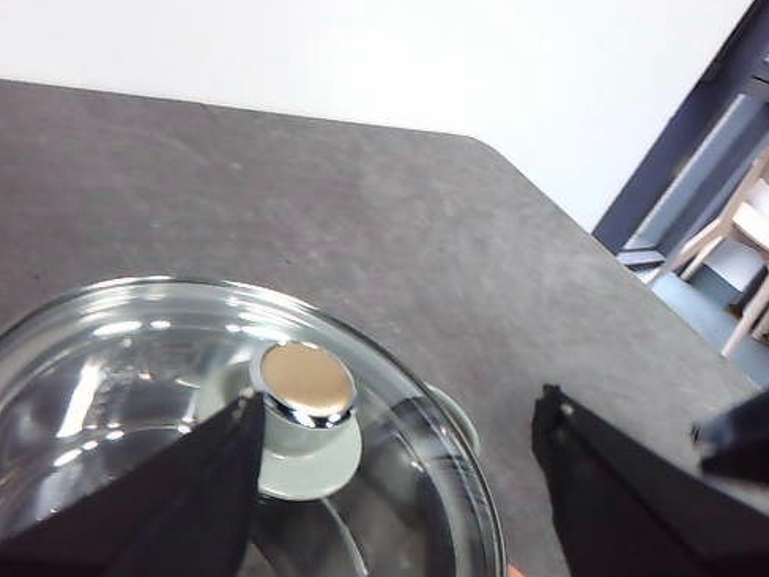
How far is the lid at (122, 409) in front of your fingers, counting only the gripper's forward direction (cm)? About 19.5 cm.
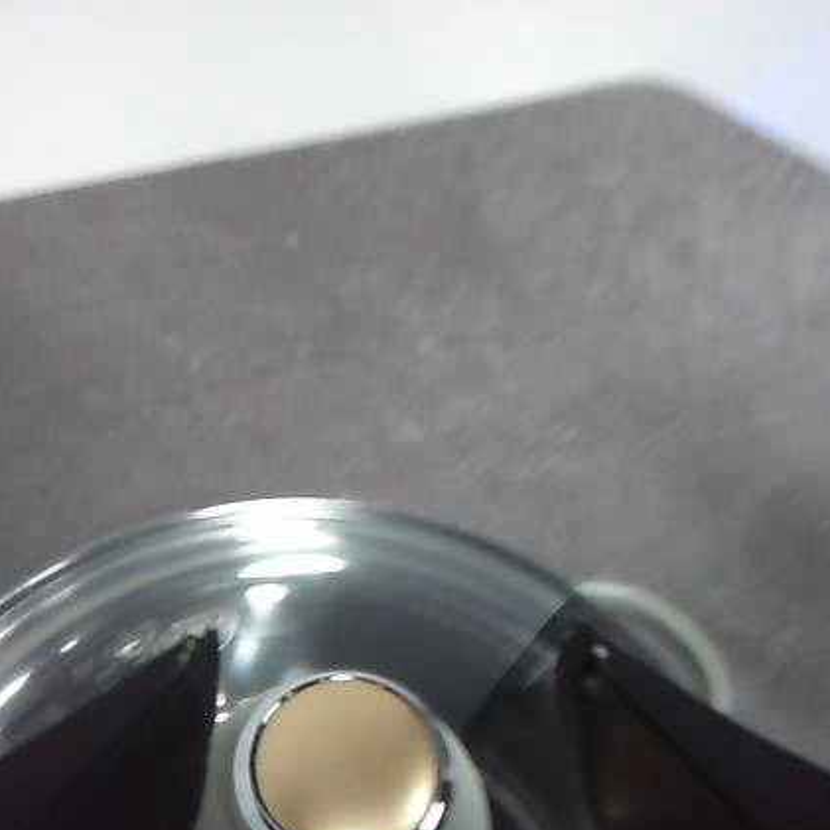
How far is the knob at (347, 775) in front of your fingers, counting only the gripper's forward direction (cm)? About 3.8 cm.
